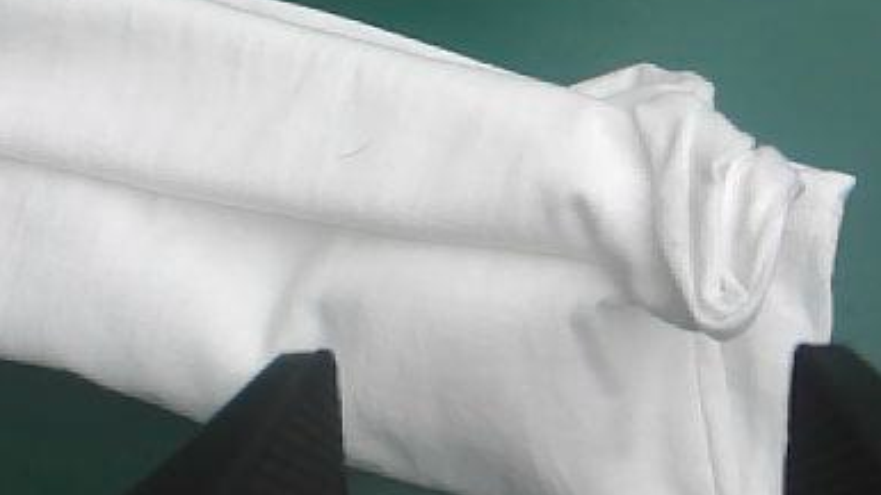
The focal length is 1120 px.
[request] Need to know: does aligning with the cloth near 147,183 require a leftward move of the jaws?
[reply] yes
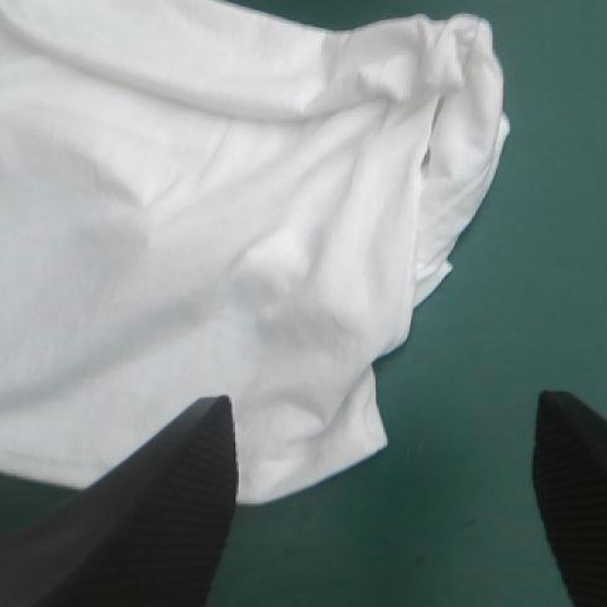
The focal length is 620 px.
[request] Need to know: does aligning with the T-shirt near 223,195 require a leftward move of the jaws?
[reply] yes
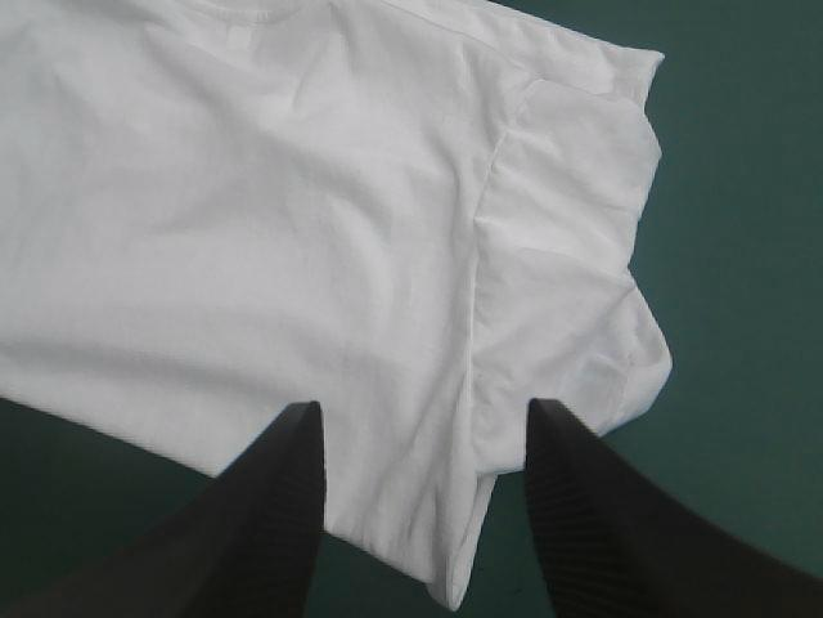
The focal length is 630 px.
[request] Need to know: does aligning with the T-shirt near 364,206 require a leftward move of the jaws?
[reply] yes
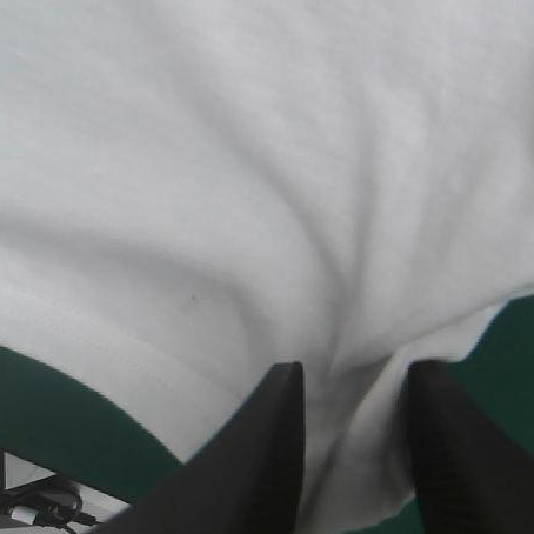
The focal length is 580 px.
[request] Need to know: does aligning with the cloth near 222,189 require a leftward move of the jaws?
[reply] yes
